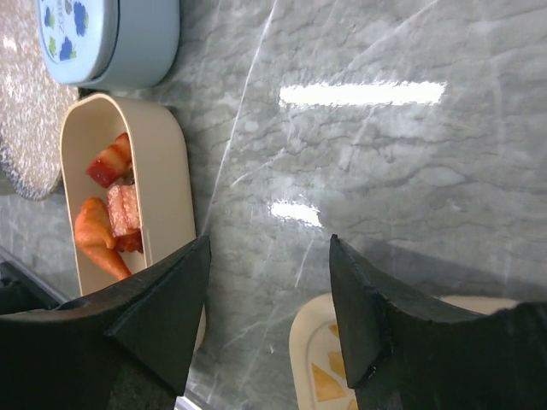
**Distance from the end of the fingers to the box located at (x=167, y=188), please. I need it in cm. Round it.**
9

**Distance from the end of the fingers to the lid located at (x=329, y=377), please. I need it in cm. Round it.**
8

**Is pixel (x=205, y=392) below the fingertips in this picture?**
yes

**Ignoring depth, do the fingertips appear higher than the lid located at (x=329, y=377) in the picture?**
yes

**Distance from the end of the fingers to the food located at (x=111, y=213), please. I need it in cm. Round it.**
13

